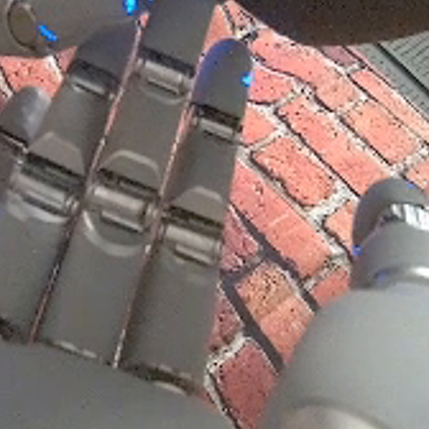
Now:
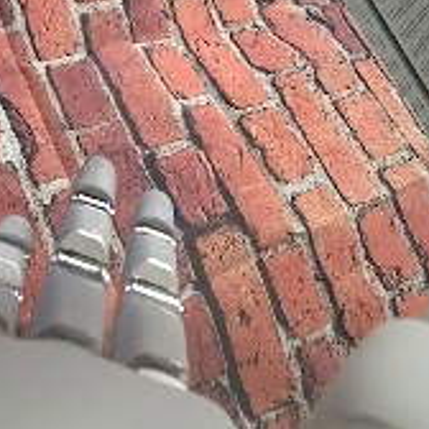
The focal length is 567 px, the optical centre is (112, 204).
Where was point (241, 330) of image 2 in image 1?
hidden
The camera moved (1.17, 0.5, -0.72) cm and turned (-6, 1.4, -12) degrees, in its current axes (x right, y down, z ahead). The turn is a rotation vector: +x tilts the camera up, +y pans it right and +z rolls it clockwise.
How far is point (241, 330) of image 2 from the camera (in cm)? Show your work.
In image 1: hidden, so can't triangulate
Depth ≈ 59.6 cm
